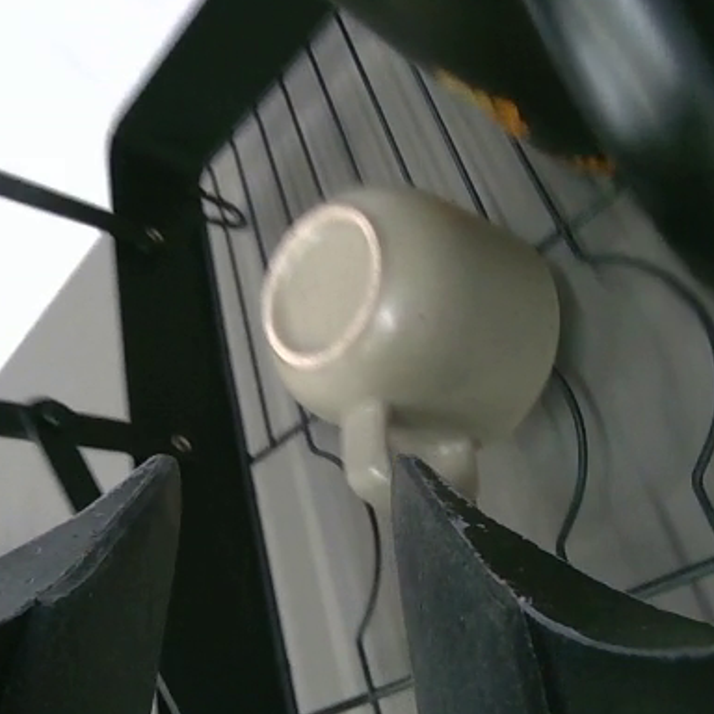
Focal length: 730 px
the beige mug seen at column 411, row 315 breadth (inches):
2.9
distance from the black floral mug seen at column 651, row 51 to the beige mug seen at column 411, row 315 (inches):
3.0
farthest of the black floral mug seen at column 651, row 51 and the beige mug seen at column 411, row 315:
beige mug
